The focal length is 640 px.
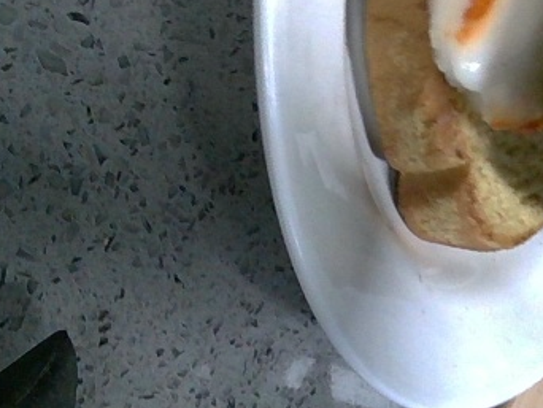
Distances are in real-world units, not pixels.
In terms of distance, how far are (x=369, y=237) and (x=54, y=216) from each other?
0.204ft

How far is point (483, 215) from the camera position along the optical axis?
142 millimetres

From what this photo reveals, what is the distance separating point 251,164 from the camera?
0.438 ft

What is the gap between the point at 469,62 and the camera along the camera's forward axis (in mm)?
111

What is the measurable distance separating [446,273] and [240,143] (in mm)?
65

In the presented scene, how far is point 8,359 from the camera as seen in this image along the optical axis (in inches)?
4.18

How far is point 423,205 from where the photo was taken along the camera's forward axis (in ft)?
0.479

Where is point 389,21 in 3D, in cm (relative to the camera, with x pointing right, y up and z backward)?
(2.3, 3.5, -12.3)

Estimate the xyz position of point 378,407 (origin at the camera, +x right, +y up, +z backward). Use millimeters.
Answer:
(32, -61, -186)

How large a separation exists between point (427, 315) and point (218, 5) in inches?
3.27

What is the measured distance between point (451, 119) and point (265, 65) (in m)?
0.048

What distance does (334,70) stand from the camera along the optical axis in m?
0.115

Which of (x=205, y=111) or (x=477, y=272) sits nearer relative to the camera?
(x=205, y=111)

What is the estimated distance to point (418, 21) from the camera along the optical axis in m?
0.118

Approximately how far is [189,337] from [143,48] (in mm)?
59

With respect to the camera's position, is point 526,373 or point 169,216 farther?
point 526,373

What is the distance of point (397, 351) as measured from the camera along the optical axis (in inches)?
5.22

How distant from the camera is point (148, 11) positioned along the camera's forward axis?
10.9cm

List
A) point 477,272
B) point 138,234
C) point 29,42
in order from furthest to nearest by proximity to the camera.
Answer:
point 477,272 > point 138,234 > point 29,42

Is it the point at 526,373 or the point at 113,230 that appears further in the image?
the point at 526,373

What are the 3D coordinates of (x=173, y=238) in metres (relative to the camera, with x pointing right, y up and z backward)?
(-0.019, -0.007, -0.124)

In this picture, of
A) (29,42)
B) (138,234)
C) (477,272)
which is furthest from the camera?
(477,272)

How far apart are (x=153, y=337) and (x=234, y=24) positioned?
0.206ft
